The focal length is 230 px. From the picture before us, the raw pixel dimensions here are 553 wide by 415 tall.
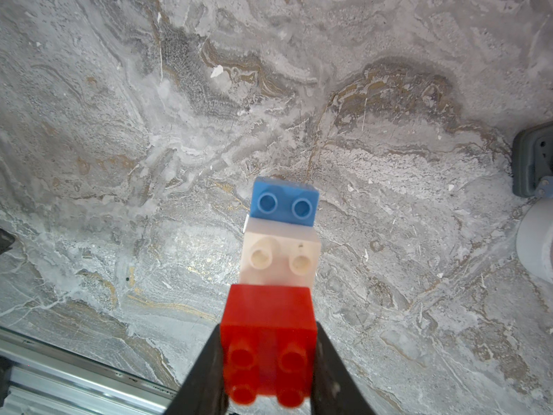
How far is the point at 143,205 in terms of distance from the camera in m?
0.229

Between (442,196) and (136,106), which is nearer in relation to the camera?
(136,106)

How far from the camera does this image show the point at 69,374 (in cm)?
27.4

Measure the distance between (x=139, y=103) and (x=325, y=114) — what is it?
0.559 ft

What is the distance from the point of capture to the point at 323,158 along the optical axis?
0.222 meters

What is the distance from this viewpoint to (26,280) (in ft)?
0.806

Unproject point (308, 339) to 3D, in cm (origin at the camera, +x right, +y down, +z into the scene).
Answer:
(1.0, 4.0, 7.6)

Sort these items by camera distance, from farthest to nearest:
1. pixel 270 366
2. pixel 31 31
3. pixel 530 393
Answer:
pixel 530 393 > pixel 31 31 > pixel 270 366

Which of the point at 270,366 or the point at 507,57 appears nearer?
the point at 270,366

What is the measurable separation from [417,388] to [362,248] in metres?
0.186

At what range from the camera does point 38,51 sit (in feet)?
0.644

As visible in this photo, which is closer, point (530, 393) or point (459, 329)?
point (459, 329)

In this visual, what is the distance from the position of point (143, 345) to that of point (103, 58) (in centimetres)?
28.1

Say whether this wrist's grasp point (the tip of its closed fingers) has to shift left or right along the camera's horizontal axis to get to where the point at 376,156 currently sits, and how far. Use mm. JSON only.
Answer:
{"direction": "right", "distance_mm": 97}

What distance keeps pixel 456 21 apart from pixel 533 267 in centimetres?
22.9

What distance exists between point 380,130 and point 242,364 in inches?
8.33

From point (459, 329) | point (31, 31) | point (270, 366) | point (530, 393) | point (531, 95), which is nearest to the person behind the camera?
point (270, 366)

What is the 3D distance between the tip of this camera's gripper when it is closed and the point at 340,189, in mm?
162

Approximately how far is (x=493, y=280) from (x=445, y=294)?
0.050 metres

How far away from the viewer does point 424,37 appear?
0.200 metres

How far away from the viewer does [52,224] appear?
0.761 feet

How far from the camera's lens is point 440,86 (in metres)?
0.209

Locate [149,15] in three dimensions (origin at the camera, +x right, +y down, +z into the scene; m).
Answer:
(-0.108, -0.153, 0.192)

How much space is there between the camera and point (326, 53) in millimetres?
202

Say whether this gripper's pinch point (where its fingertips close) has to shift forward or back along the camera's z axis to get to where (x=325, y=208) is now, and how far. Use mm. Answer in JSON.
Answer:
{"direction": "forward", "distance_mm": 137}

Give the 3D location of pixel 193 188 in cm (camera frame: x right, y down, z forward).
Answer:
(-8.2, -1.8, 22.6)

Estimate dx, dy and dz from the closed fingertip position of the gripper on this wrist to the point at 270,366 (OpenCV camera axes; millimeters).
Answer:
(0, -1, -19)
